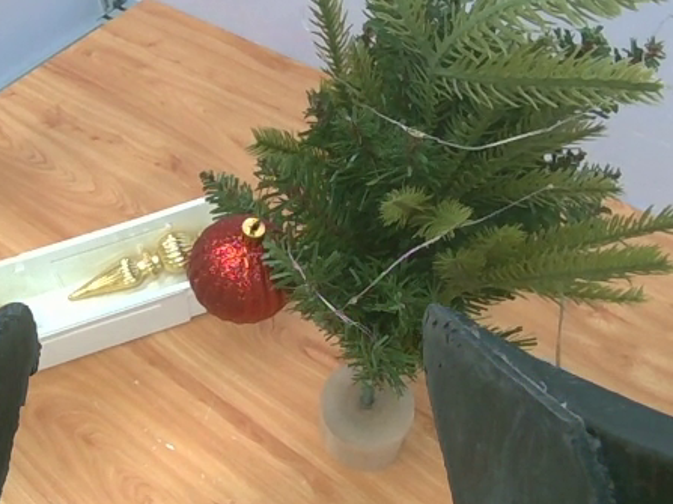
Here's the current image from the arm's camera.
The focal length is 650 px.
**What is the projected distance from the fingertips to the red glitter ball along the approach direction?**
11.2 centimeters

